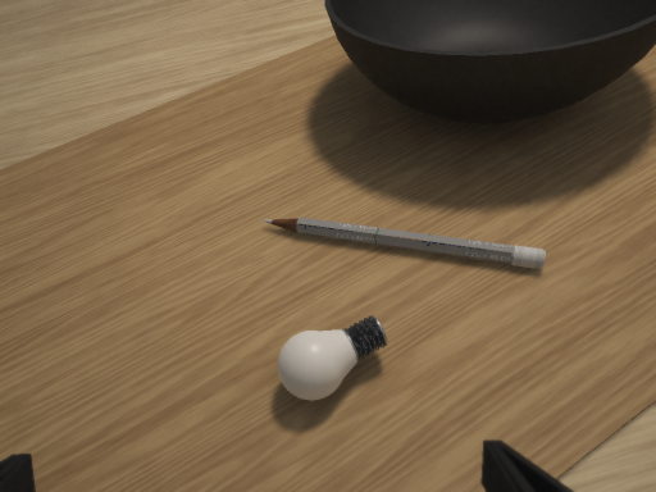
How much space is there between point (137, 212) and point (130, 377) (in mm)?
99

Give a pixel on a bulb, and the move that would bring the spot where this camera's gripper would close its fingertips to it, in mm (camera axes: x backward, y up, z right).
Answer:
(327,356), offset (-57, 9, 13)

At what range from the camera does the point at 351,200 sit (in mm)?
237

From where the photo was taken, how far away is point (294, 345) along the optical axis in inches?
6.27

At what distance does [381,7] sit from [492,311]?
0.695ft

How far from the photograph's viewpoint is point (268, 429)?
0.16 meters

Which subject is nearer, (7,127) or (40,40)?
(7,127)

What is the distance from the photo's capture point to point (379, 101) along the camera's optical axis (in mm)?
295

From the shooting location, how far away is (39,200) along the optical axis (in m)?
0.28

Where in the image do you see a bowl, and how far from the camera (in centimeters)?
[492, 73], 20.0 centimeters

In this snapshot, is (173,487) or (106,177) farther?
(106,177)

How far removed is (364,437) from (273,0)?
402 millimetres

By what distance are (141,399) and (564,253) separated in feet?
0.55

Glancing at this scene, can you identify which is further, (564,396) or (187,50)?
(187,50)

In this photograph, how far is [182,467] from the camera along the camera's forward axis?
15.9 cm

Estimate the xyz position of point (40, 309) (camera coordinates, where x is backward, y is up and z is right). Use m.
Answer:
(-0.218, -0.027, -0.124)

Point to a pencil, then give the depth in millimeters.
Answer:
(417, 241), 203 millimeters

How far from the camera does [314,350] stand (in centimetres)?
15.6

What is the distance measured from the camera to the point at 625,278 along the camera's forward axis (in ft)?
0.60

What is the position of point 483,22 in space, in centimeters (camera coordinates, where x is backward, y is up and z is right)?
(-31.8, 14.2, 9.9)
